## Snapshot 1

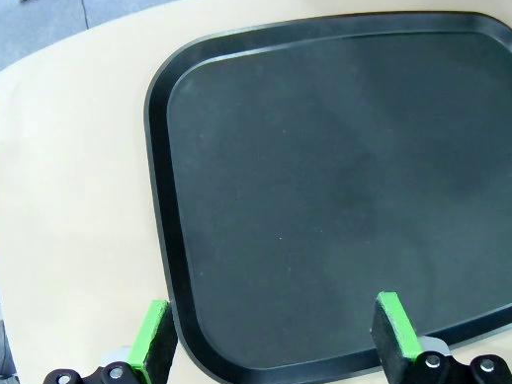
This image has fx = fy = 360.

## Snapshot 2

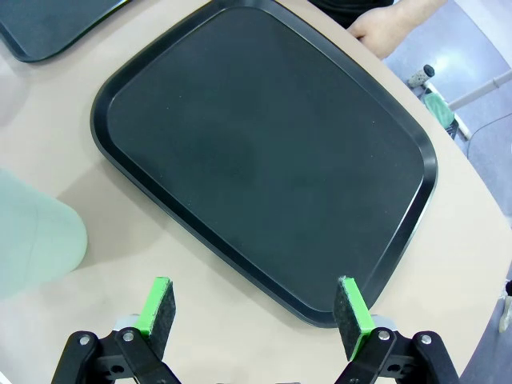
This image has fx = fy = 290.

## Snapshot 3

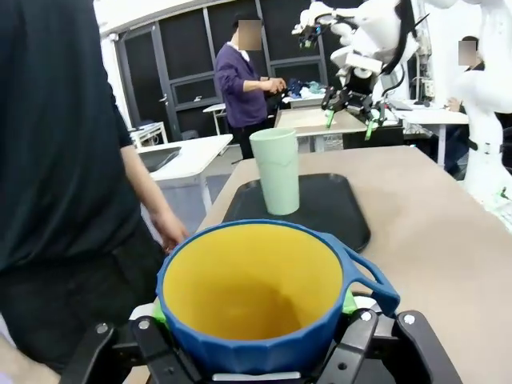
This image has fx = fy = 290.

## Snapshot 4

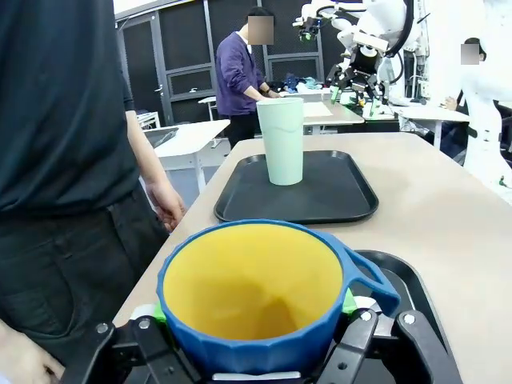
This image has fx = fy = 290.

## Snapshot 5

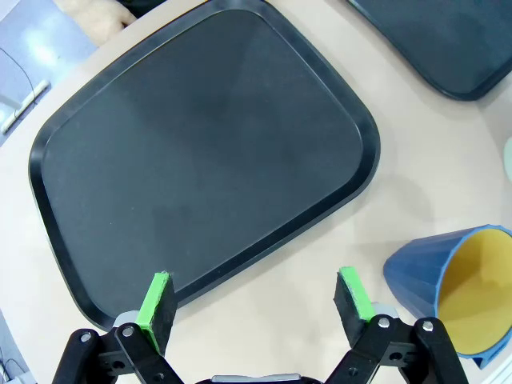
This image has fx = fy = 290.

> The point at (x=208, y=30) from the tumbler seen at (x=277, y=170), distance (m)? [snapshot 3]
4.560
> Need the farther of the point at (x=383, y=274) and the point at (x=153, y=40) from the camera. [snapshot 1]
point at (x=153, y=40)
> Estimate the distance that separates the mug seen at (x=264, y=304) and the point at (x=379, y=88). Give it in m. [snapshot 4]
0.637
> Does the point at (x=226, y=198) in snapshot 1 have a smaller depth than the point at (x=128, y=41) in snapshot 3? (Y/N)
Y
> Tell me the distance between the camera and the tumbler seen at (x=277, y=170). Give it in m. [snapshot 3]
0.525
